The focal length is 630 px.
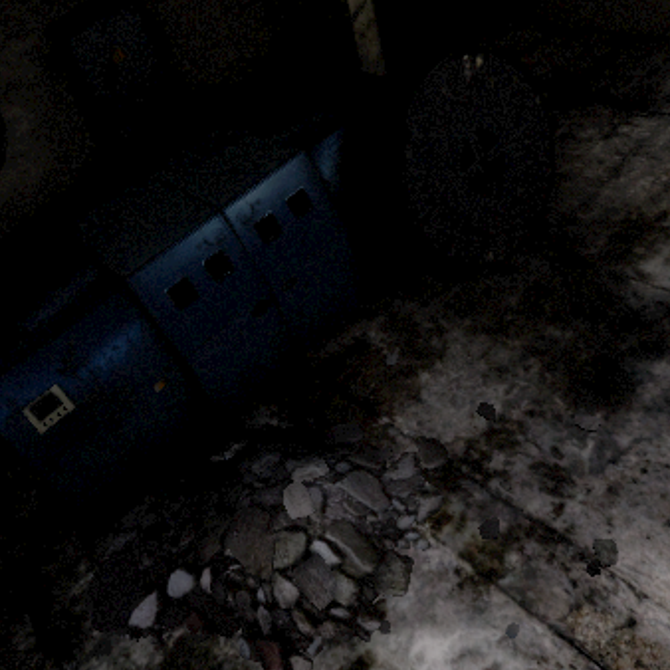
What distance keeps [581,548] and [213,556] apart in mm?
2776

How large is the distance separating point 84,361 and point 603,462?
4.27m

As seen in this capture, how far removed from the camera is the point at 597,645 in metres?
4.40

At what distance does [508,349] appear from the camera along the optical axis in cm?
619

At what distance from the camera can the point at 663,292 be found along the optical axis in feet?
20.5

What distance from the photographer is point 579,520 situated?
16.3ft

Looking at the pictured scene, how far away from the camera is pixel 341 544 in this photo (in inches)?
197

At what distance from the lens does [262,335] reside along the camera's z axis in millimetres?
6115

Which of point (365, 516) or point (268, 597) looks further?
point (365, 516)

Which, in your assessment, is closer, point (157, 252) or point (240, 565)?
point (240, 565)

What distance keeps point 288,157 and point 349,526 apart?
3333 mm

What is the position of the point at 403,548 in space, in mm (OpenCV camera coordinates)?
(509, 1655, 5093)

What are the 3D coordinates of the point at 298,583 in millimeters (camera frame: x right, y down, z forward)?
(-294, 1831, 4776)

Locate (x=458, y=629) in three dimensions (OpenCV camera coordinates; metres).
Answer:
(0.84, 2.05, 4.63)

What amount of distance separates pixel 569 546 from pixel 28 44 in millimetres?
9112

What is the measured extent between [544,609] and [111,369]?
148 inches

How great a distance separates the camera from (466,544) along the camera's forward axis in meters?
5.02

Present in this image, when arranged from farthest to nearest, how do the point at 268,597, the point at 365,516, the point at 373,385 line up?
the point at 373,385 > the point at 365,516 > the point at 268,597

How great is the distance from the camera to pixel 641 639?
4.38m

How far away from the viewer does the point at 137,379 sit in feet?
17.8

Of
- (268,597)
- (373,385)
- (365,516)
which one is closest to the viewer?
(268,597)

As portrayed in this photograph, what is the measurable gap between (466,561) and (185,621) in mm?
2243
